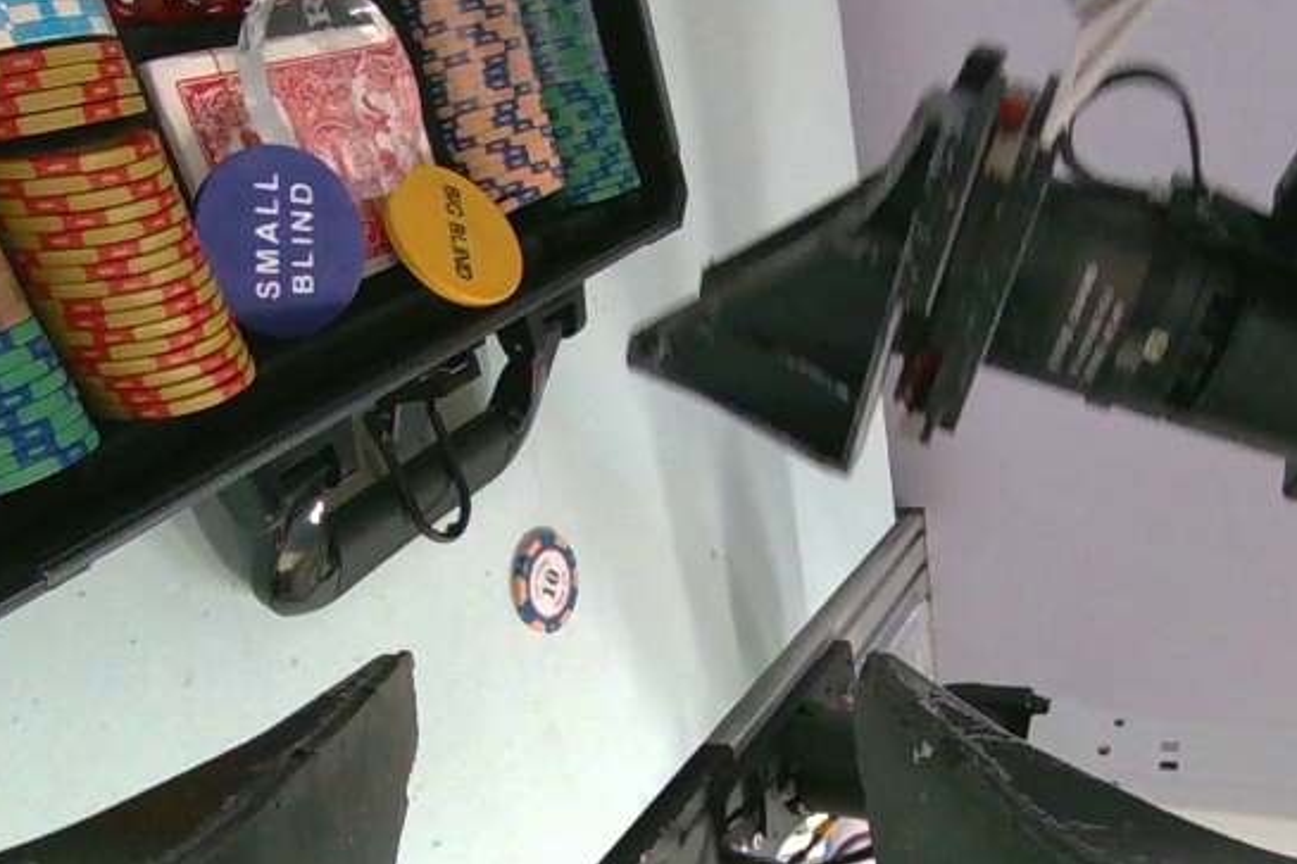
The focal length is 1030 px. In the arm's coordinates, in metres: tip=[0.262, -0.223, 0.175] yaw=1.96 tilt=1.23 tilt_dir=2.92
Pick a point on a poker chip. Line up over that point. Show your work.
Poker chip: at (543, 558)
Spot straight below the gripper: (17, 635)
Offset right in the picture ≈ 0.206 m
Offset up in the picture ≈ 0.018 m
Picture right, in the arm's axes = (cos(yaw), sin(yaw)) = (cos(1.96), sin(1.96)) = (-0.379, 0.925)
Picture up, in the arm's axes = (-sin(yaw), cos(yaw)) = (-0.925, -0.379)
Move = offset right * picture right + offset up * picture up = 0.206 * (-0.379, 0.925) + 0.018 * (-0.925, -0.379) = (-0.095, 0.184) m
Target = tip + move = (0.262, -0.223) + (-0.095, 0.184) = (0.167, -0.039) m
Distance to move = sqrt((-0.095)^2 + 0.184^2) = 0.207 m
Already lined up (within 0.02 m)? 0.207 >= 0.02, so no
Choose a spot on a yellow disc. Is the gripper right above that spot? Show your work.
Yellow disc: at (450, 234)
Spot straight below the gripper: (17, 635)
Offset right in the picture ≈ 0.103 m
Offset up in the picture ≈ 0.116 m
Picture right, in the arm's axes = (cos(yaw), sin(yaw)) = (cos(1.96), sin(1.96)) = (-0.379, 0.925)
Picture up, in the arm's axes = (-sin(yaw), cos(yaw)) = (-0.925, -0.379)
Move = offset right * picture right + offset up * picture up = 0.103 * (-0.379, 0.925) + 0.116 * (-0.925, -0.379) = (-0.146, 0.051) m
Target = tip + move = (0.262, -0.223) + (-0.146, 0.051) = (0.116, -0.172) m
Distance to move = sqrt((-0.146)^2 + 0.051^2) = 0.155 m
Lined up (within 0.02 m)? 0.155 >= 0.02, so no
